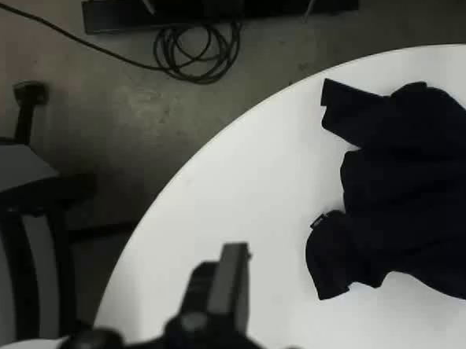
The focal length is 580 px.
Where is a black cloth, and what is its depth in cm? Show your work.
Position in the image: (440, 221)
Edge pixels: (440, 291), (453, 99)
Size in the image = √((453 - 440)² + (291 - 99)²) = 192 px
Physical size ≈ 21.6 cm
Distance from the camera = focal length · physical size / size in the image = 580 · 21.6 / 192 = 65.2 cm
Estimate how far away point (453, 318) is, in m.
0.720
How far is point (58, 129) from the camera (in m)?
1.468
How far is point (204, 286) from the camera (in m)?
0.138
